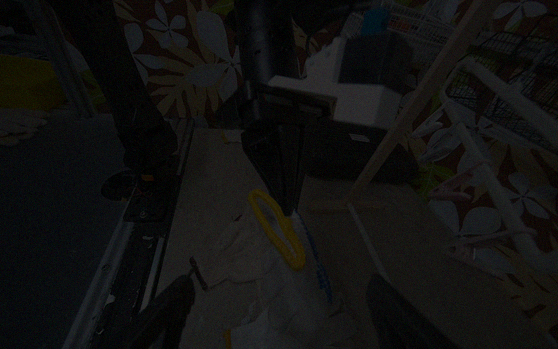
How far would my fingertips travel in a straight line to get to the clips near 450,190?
About 27.1 cm

